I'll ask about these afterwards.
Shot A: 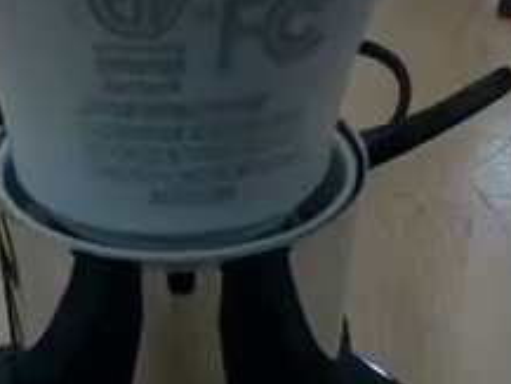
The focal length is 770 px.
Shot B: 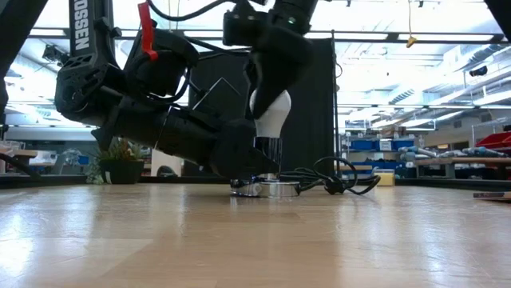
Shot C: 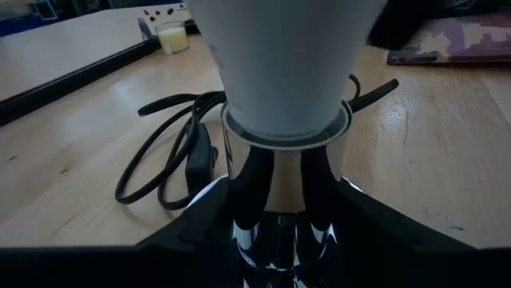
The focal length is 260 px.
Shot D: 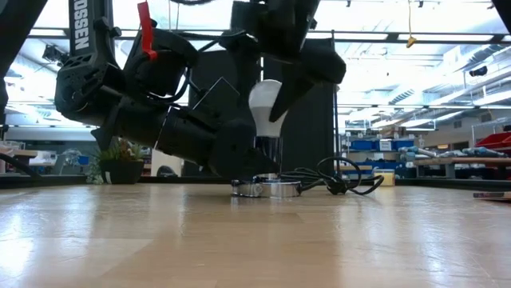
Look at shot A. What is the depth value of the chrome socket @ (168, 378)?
Approximately 8.0 cm
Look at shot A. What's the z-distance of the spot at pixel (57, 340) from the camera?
Approximately 7.8 cm
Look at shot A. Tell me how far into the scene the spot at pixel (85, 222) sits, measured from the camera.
Approximately 7.4 cm
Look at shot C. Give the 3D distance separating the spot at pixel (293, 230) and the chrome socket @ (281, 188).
Approximately 1.8 cm
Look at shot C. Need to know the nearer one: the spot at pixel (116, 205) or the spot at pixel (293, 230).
The spot at pixel (293, 230)
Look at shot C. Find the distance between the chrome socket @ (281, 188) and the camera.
Approximately 8.1 cm
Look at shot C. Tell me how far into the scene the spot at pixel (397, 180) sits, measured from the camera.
Approximately 15.7 cm
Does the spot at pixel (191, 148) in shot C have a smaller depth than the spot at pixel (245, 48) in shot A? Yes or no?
No
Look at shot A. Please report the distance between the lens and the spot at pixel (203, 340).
Approximately 7.9 cm
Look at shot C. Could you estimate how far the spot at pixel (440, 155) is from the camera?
Approximately 16.9 cm
